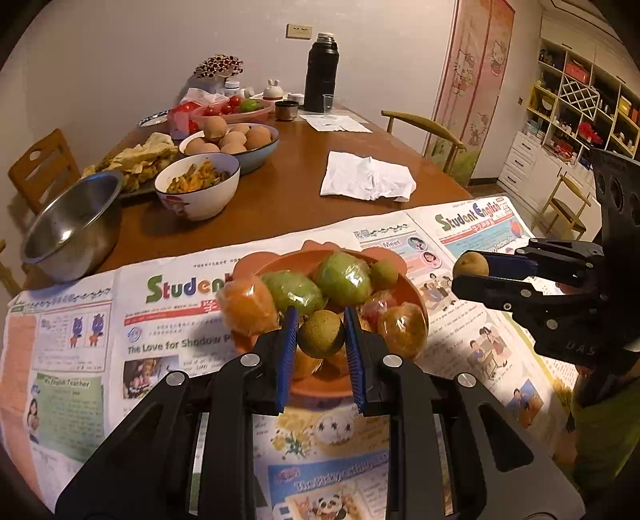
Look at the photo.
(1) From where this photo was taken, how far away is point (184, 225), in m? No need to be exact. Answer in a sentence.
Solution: In camera coordinates, point (184, 225) has a depth of 0.28 m.
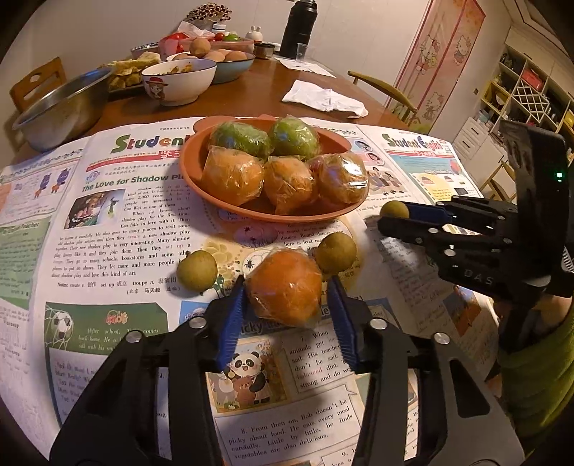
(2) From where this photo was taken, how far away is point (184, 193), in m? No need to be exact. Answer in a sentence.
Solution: In camera coordinates, point (184, 193) has a depth of 0.16 m.
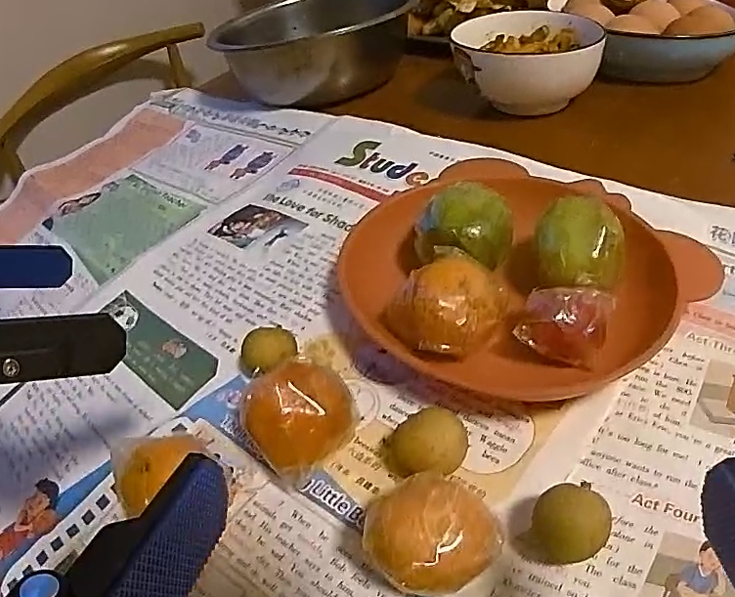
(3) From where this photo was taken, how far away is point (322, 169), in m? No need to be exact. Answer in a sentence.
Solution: In camera coordinates, point (322, 169) has a depth of 0.38 m.
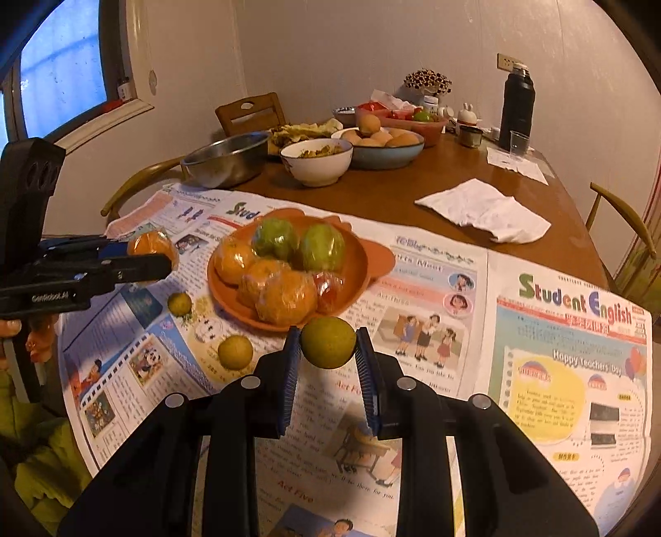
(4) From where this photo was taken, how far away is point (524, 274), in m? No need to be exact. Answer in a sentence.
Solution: In camera coordinates, point (524, 274) has a depth of 0.20 m.
